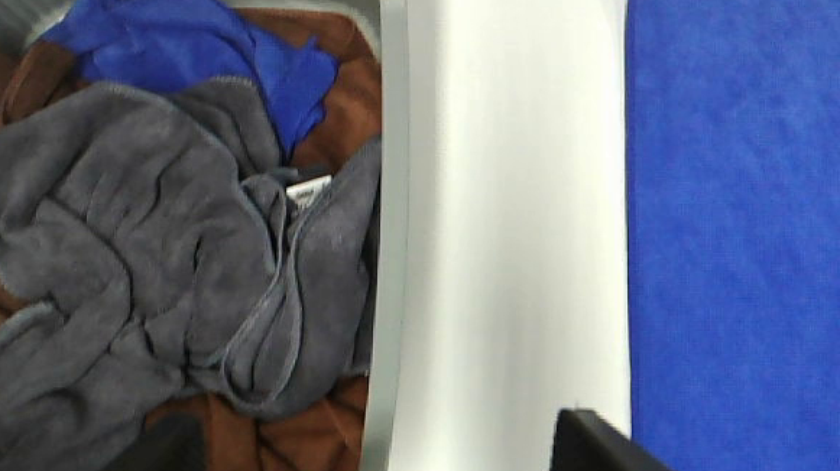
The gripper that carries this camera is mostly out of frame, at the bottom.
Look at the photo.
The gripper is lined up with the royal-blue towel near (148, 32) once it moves 12.8 cm left and 5.7 cm up.
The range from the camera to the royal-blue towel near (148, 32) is 42.1 cm.
